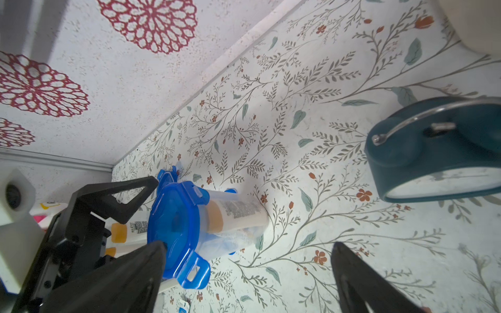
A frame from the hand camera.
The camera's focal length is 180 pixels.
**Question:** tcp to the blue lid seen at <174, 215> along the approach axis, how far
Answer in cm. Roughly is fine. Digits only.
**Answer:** 7

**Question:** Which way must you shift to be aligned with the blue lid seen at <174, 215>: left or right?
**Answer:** left

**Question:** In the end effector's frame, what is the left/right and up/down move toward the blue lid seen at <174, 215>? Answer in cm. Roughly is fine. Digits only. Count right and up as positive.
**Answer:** [-8, -5]

